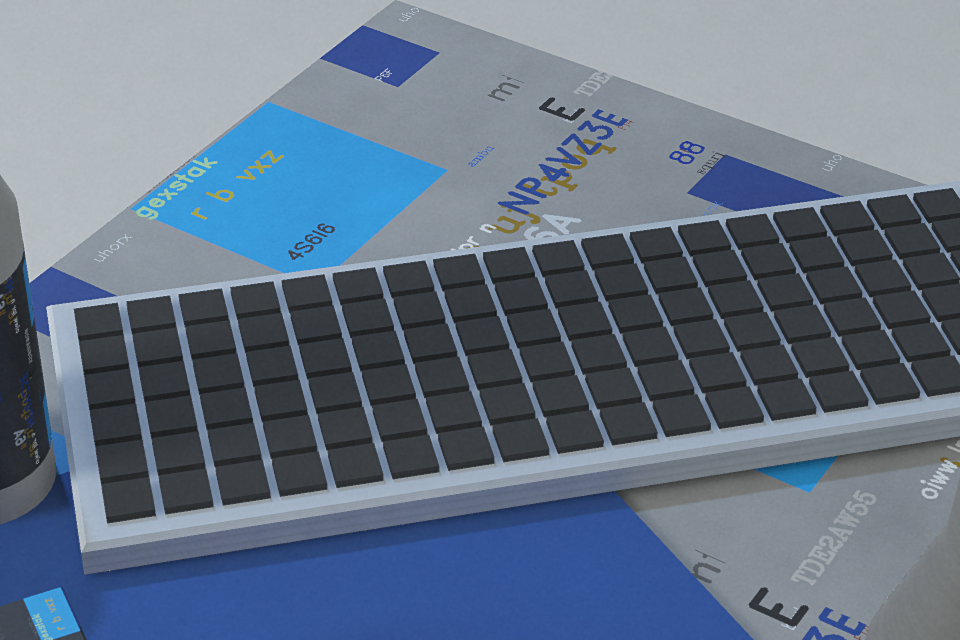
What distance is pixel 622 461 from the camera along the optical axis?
0.784 metres

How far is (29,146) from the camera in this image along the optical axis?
7.331 feet

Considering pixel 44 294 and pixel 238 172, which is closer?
pixel 44 294

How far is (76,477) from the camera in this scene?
776 millimetres

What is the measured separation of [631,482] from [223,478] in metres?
0.138

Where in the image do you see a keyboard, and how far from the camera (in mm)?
(507, 374), 813 mm

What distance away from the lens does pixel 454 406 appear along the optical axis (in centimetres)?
80.0

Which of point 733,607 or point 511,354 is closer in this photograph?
point 733,607

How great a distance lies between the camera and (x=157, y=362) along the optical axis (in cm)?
82.0

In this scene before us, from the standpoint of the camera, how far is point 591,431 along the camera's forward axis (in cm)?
79.0

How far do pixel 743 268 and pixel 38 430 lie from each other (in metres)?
0.266

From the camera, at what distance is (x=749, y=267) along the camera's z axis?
2.835ft

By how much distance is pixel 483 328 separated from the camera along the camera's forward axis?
833 millimetres

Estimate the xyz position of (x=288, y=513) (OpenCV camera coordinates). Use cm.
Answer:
(-6.3, 6.4, 76.3)

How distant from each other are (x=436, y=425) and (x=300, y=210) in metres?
0.159

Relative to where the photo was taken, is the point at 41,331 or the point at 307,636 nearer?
the point at 307,636

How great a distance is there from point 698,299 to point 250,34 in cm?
160.4

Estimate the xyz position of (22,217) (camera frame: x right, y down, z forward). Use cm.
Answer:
(-42.2, -9.5, 214.6)
